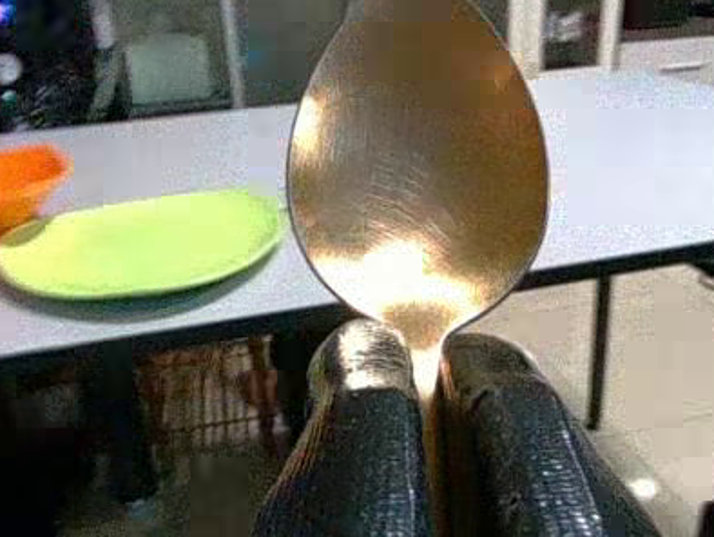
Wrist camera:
| deeper object, the metal spoon at (417, 149) vs the spot at (223, 195) | the spot at (223, 195) |
| the spot at (325, 387) camera depth | 8.3 cm |
| the spot at (463, 80) distance from viewpoint | 12.4 cm |
| camera-to-spot at (508, 519) distance | 6.0 cm |
| the spot at (243, 222) vs the spot at (325, 363) farther | the spot at (243, 222) |
| depth reading for the spot at (515, 414) | 7.1 cm |
| 3D dist the metal spoon at (417, 149) to the spot at (515, 414) | 6.3 cm |
